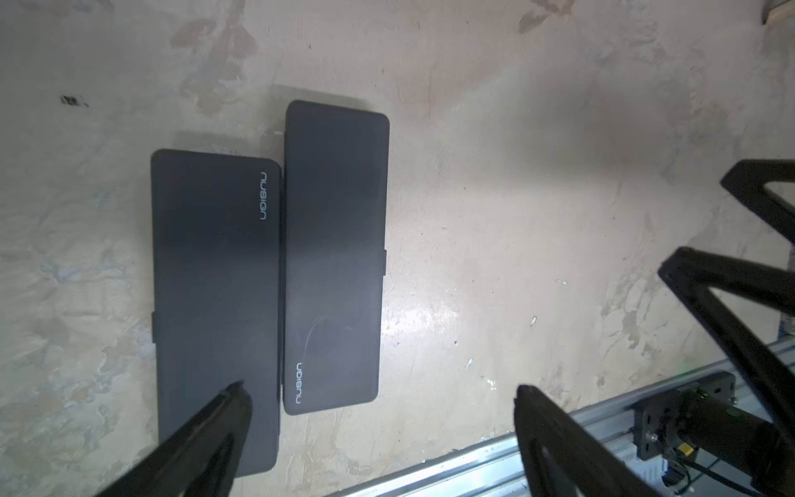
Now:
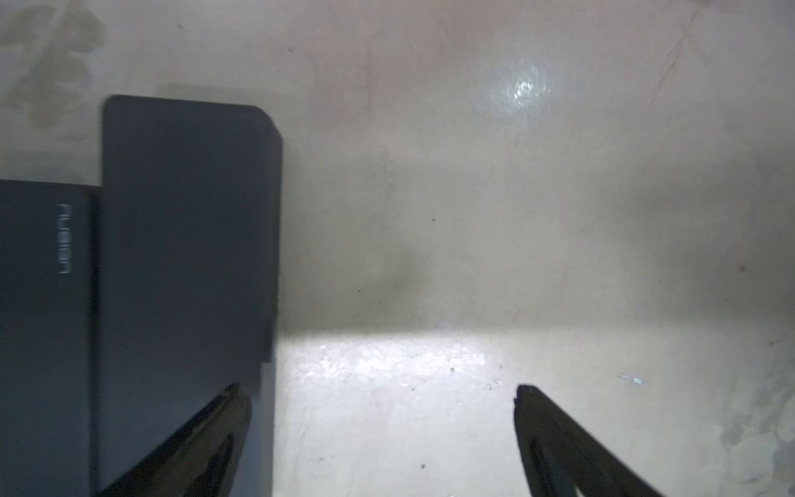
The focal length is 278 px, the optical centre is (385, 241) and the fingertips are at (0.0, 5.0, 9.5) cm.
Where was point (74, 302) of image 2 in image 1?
[269, 238]
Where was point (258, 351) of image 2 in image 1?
[380, 266]
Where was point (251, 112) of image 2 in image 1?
[381, 118]
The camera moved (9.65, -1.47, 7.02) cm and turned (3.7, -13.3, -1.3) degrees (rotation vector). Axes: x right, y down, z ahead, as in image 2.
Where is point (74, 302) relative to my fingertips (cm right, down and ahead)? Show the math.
Same point in image 1: (269, 238)
Lens distortion: small
With the camera's turn undone = (269, 238) rotated by (-3.7, 13.3, 1.3) degrees = (339, 254)
Parallax in x = 339 − 74 = 265 px
Pixels from centre = 339 − 385 = -46 px
Depth = (focal length × move right − pixels from centre × move ahead) ÷ parallax = (278 × 9.65 − (-46) × 7.02) ÷ 265 = (2682.7 − (-322.92)) ÷ 265 = 3005.62 ÷ 265 = 11.3 cm
Right of the camera ≈ -12.7 cm
Down from the camera ≈ 2.3 cm
Offset = (right, down, depth) − fingertips = (-12.7, 2.3, 11.3) − (0.0, 5.0, 9.5) = (-12.7, -2.7, 1.8) cm
Would the fingertips close on that exact spot? no
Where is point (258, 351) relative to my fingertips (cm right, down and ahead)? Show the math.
Same point in image 1: (380, 266)
Lens distortion: small
With the camera's turn undone = (380, 266) rotated by (-3.7, 13.3, 1.3) degrees = (445, 286)
Parallax in x = 445 − 258 = 187 px
Pixels from centre = 445 − 385 = 60 px
Depth = (focal length × move right − pixels from centre × move ahead) ÷ parallax = (278 × 9.65 − 60 × 7.02) ÷ 187 = (2682.7 − 421.2) ÷ 187 = 2261.5 ÷ 187 = 12.1 cm
Right of the camera ≈ -5.5 cm
Down from the camera ≈ 4.5 cm
Offset = (right, down, depth) − fingertips = (-5.5, 4.5, 12.1) − (0.0, 5.0, 9.5) = (-5.5, -0.5, 2.6) cm
Would the fingertips close on that exact spot? no
